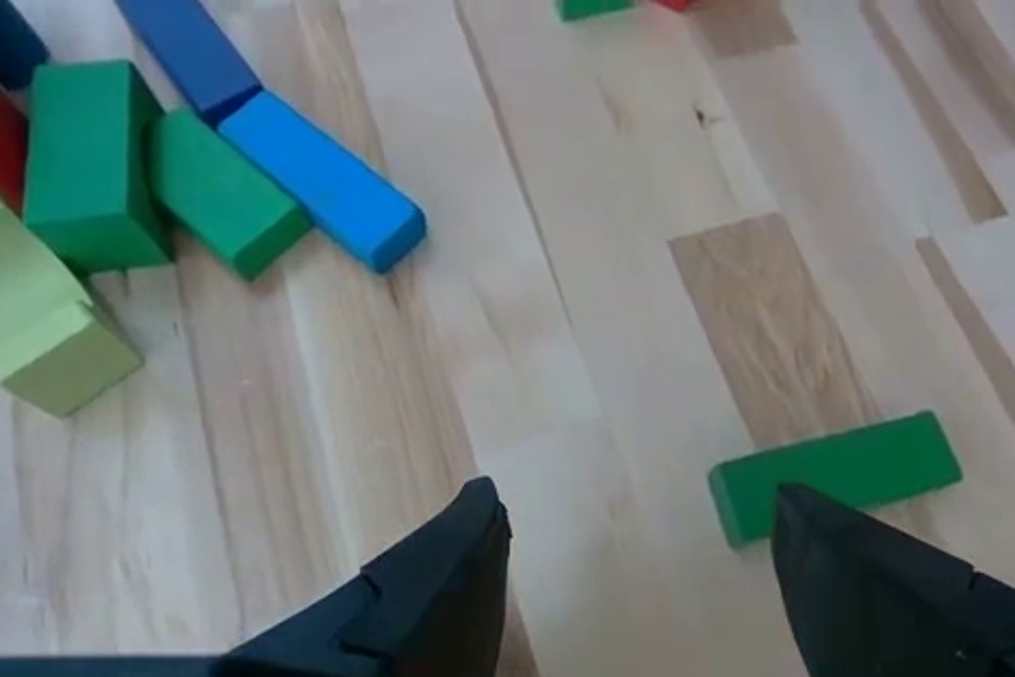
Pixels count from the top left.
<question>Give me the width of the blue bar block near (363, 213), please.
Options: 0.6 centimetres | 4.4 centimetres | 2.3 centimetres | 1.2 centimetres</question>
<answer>2.3 centimetres</answer>
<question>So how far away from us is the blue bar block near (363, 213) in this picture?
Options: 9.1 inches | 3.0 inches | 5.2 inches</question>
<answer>9.1 inches</answer>
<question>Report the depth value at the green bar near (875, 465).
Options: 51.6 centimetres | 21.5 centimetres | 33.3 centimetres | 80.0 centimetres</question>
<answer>21.5 centimetres</answer>
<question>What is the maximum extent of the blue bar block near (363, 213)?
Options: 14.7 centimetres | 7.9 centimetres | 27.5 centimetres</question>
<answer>7.9 centimetres</answer>
